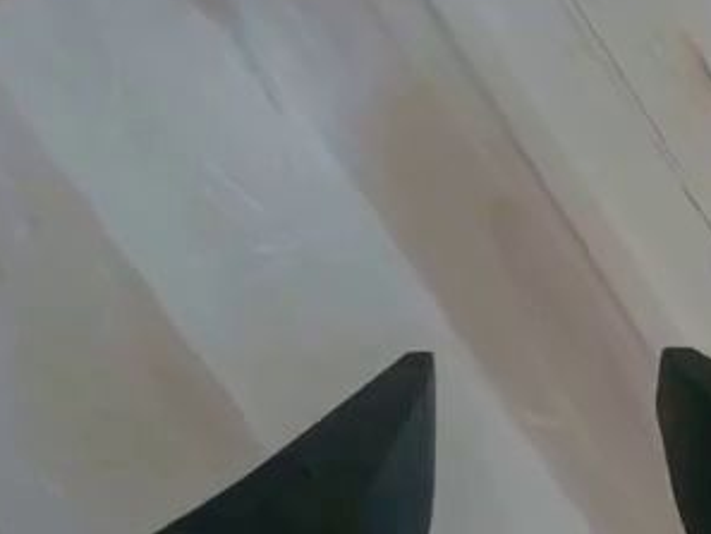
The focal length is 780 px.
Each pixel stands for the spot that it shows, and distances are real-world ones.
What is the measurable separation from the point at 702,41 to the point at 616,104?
29 millimetres

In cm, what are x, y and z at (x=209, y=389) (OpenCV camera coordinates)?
(-2.7, 2.3, 15.3)

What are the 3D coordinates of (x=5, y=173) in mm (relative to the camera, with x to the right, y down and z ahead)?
(-61, -17, 149)

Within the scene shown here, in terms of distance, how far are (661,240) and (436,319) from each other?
0.057 metres

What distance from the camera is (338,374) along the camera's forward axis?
157 millimetres

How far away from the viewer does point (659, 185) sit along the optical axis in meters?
0.173

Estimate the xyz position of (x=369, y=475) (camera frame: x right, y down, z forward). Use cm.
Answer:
(0.2, 1.8, 7.0)

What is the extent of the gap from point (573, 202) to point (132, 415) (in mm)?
99

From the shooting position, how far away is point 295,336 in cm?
15.6

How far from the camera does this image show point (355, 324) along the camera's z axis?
158mm

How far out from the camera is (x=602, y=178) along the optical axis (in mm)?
171

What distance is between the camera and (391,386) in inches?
3.67

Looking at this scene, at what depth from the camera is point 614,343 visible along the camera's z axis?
0.557ft

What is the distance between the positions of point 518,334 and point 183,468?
0.071m

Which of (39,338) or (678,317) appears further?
(678,317)

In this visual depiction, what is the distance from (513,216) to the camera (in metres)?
0.167

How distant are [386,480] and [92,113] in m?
0.105

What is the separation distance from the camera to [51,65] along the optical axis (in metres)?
0.150

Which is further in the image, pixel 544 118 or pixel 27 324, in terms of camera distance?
pixel 544 118

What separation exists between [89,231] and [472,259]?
74mm
